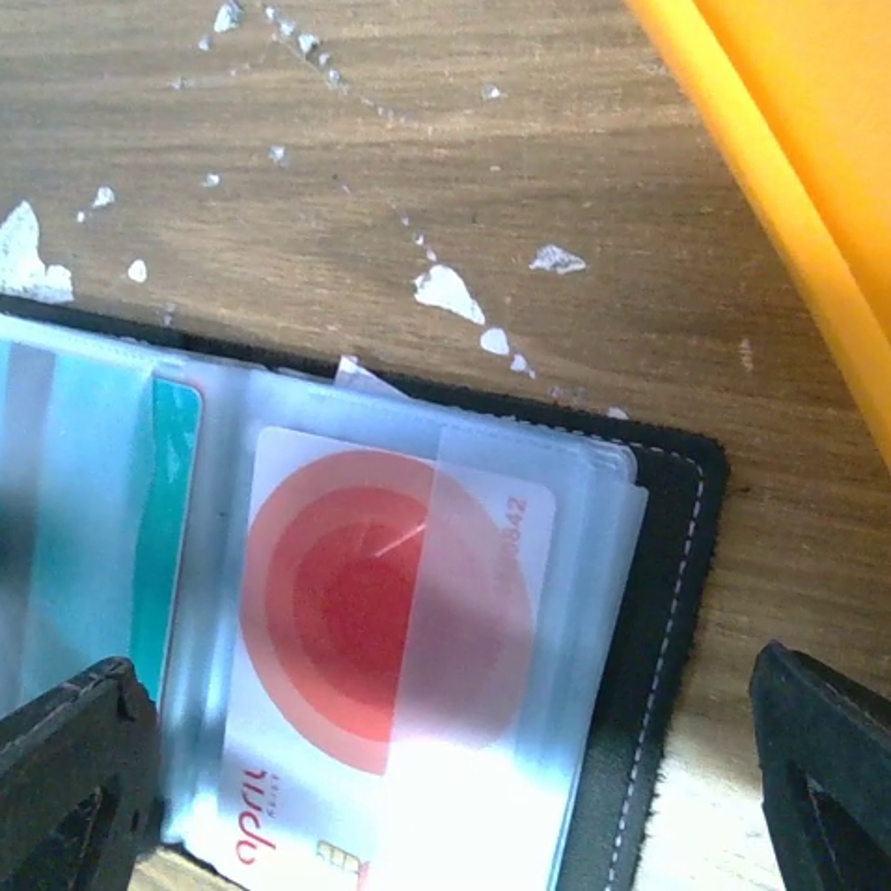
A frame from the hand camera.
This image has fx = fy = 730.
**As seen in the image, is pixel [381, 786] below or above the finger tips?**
In the image, pixel [381, 786] is below the finger tips.

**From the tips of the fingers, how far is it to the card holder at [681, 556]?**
Estimated at 40 millimeters.

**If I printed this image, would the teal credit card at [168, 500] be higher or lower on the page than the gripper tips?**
The teal credit card at [168, 500] is higher in the image.

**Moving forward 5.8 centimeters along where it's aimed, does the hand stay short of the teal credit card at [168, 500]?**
no

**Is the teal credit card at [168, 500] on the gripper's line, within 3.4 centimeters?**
no

